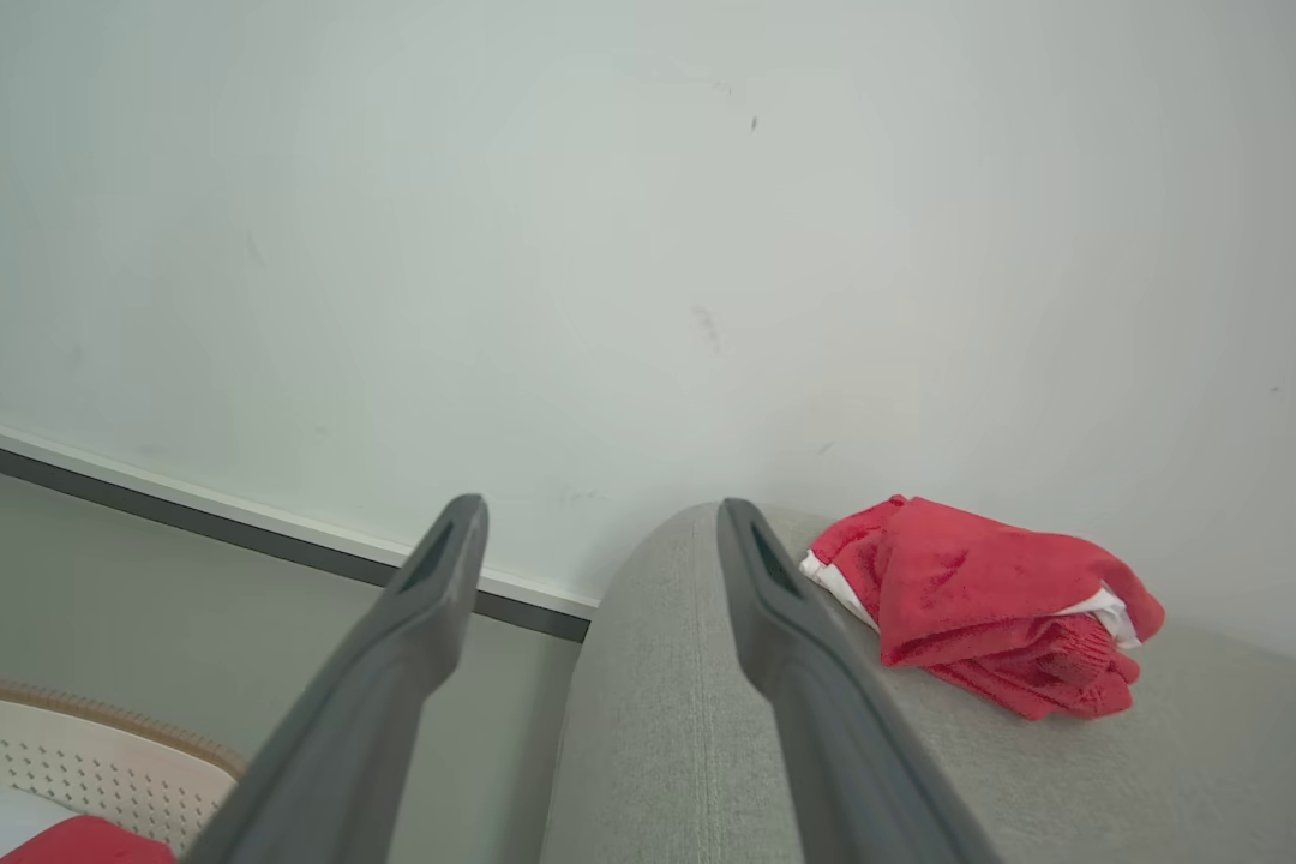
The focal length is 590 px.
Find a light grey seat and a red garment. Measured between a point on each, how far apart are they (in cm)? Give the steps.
Light grey seat: pixel (1228, 775), depth ≈ 28.6 cm
Red garment: pixel (961, 580), depth ≈ 29.1 cm
Offset across the image ≈ 18.7 cm
Depth offset = 29.1 - 28.6 = 0.5 cm
Total distance = √(offset across the image² + depth offset²) = √(18.7² + 0.5²) = 18.7 cm
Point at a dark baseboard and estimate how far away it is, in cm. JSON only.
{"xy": [529, 613], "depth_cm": 73.9}
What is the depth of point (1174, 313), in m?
0.498
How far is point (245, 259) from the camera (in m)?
0.554
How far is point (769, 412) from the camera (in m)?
0.584
